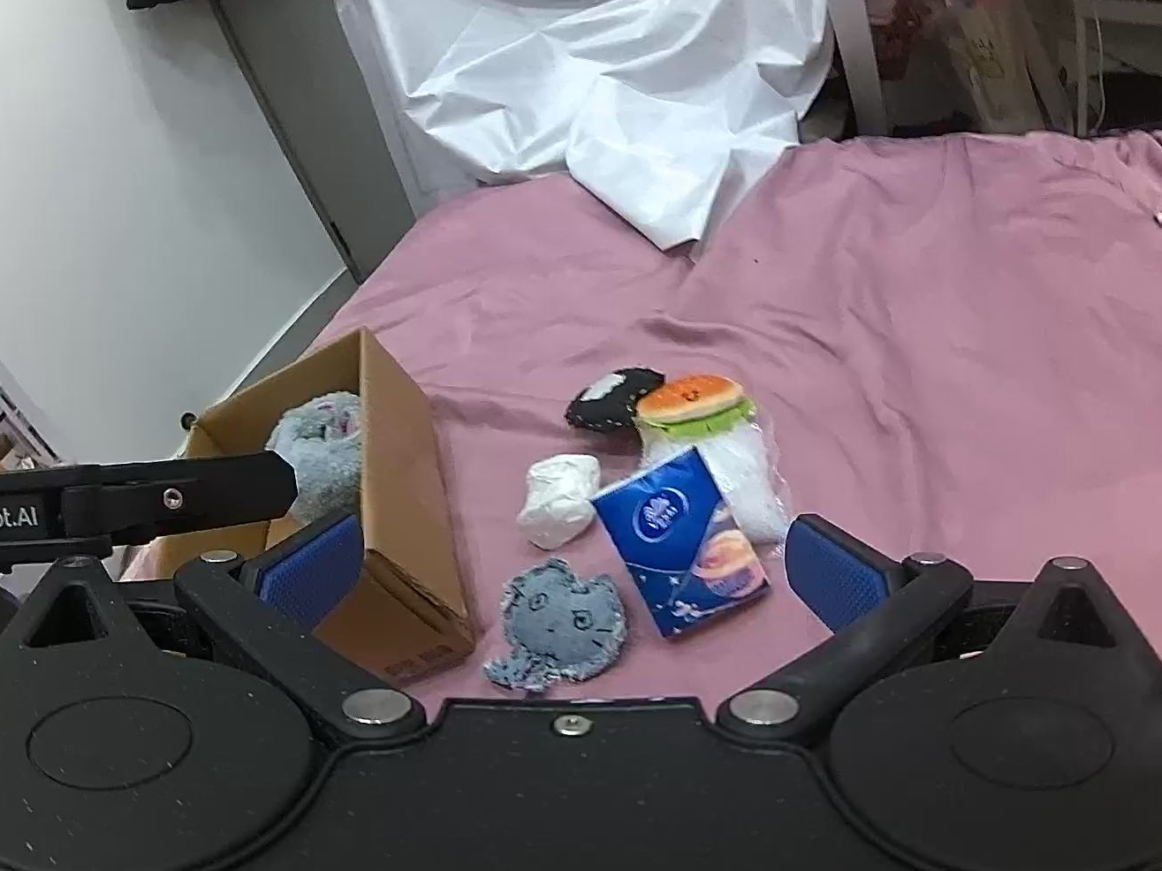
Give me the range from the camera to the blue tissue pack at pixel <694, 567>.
about 10.3 in
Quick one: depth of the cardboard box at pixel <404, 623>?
about 11.0 in
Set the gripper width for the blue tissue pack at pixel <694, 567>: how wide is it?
about 1.9 in
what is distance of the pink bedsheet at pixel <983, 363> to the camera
about 12.4 in
